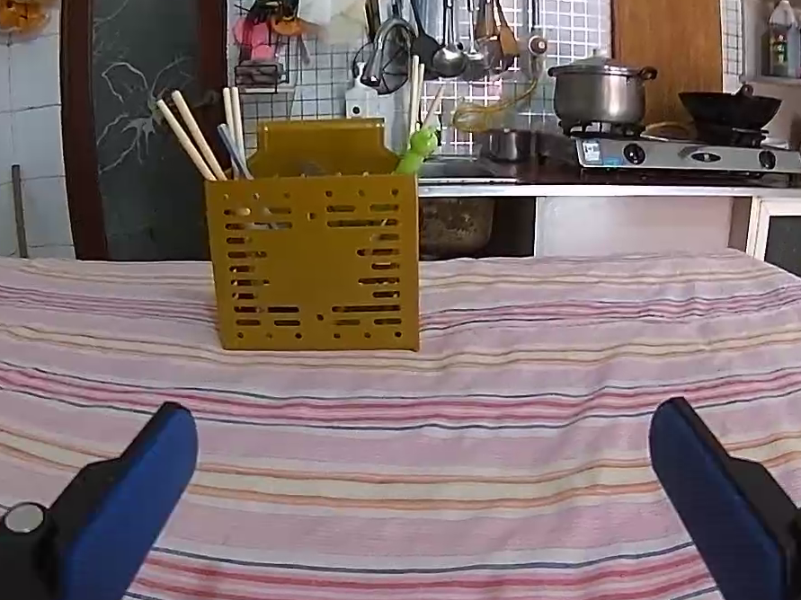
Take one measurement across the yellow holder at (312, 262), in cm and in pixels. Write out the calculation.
Real span ≈ 15.1 cm
Edge pixels: (209, 236), (417, 234)
Span in pixels = sqrt((417 - 209)^2 + (236 - 234)^2) = 208 px
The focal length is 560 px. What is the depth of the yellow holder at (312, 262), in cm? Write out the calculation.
Depth = focal length * real span / span in pixels = 560 * 15.1 / 208 = 40.7 cm
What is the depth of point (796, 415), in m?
0.267
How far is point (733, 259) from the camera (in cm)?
56.4
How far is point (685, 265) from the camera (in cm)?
54.9
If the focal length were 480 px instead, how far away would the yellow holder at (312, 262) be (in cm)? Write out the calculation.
Depth = focal length * real span / span in pixels = 480 * 15.1 / 208 = 34.8 cm
